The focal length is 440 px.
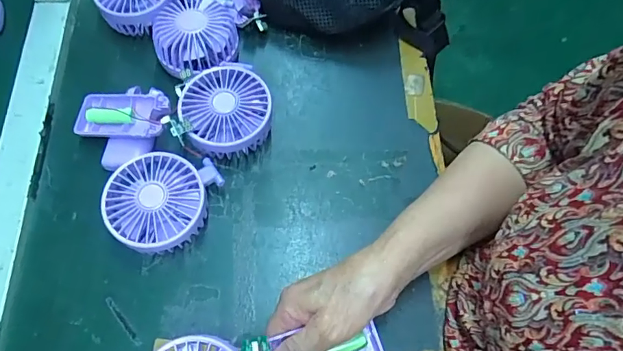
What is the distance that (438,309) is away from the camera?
378mm

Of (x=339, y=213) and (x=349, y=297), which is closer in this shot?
(x=349, y=297)

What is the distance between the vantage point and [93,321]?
359 millimetres

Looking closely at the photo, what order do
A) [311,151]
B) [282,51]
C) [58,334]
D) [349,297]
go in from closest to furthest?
[349,297], [58,334], [311,151], [282,51]

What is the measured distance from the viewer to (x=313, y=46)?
492 millimetres

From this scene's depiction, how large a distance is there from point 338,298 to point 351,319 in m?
0.016

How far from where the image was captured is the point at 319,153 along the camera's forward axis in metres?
0.439

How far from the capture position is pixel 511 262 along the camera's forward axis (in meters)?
0.279

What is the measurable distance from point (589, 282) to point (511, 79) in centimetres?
148.4

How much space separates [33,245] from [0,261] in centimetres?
2.9

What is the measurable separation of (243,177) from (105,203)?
0.128 m

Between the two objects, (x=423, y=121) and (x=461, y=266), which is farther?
(x=423, y=121)

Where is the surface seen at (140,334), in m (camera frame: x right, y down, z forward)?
(-0.145, 0.135, 0.356)

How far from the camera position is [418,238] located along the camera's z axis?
320 mm

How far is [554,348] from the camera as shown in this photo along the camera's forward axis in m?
0.244

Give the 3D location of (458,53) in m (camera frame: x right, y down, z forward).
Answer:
(0.484, -0.403, 1.507)

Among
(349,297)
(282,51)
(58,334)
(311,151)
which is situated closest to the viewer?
(349,297)

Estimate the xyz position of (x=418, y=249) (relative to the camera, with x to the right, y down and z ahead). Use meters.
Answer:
(0.076, 0.053, 0.316)

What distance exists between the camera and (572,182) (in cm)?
26.7

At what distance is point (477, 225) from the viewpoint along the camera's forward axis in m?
0.347

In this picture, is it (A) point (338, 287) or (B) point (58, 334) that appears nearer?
(A) point (338, 287)

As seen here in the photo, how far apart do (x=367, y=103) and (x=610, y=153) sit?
25.0 cm

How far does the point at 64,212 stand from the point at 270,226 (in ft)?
0.652
